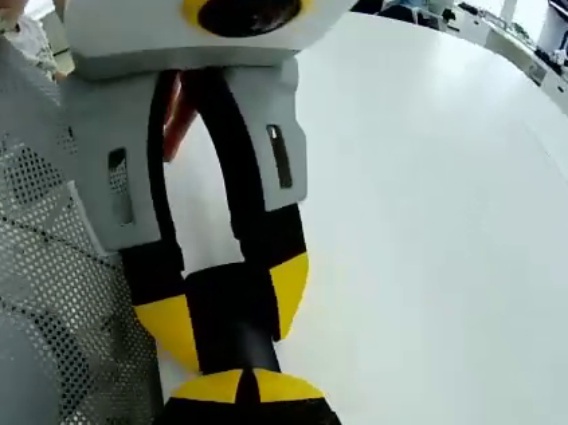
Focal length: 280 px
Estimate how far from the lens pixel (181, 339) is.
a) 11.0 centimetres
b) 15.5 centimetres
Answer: a
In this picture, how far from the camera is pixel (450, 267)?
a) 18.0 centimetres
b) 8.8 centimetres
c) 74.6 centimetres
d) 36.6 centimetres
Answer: a
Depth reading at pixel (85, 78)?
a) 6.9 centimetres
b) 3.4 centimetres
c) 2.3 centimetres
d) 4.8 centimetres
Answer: a
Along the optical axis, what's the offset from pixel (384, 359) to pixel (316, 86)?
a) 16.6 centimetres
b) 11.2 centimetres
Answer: a
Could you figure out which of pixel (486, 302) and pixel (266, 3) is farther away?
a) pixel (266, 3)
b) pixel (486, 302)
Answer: b
